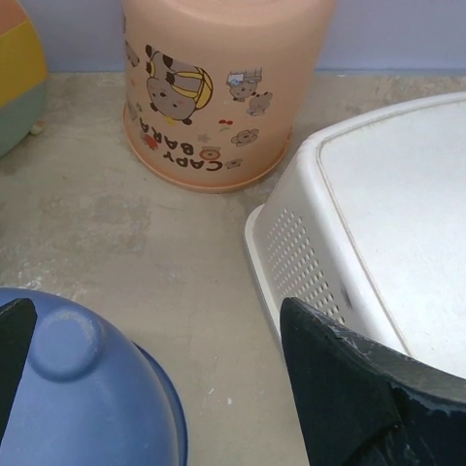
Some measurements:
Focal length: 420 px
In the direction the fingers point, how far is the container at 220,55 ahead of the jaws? 0.279 metres from the fingertips.
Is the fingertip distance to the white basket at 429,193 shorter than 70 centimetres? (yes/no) yes
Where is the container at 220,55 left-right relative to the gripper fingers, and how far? My estimate is 0.043 metres to the right.
